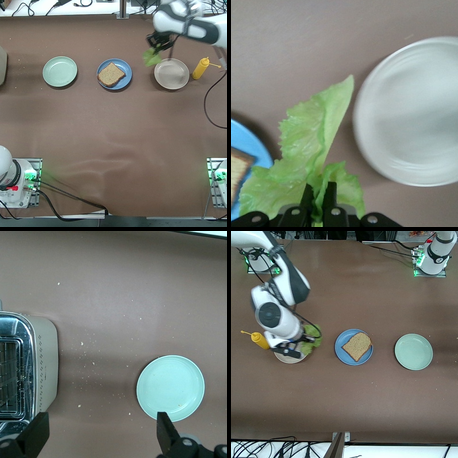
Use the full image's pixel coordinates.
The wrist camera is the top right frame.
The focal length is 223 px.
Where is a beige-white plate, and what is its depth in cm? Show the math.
Pixel: (436, 111)
Opposite edges: (428, 38), (441, 185)
Apparent span = √((441 − 428)² + (185 − 38)²) = 148 px
True span ≈ 20.8 cm
Distance = focal length × true span ÷ apparent span = 223 × 20.8 ÷ 148 = 31.3 cm
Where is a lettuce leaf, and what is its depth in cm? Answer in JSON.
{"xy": [315, 143], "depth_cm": 15.7}
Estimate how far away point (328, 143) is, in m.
0.160
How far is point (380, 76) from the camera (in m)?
0.300
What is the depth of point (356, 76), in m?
0.313
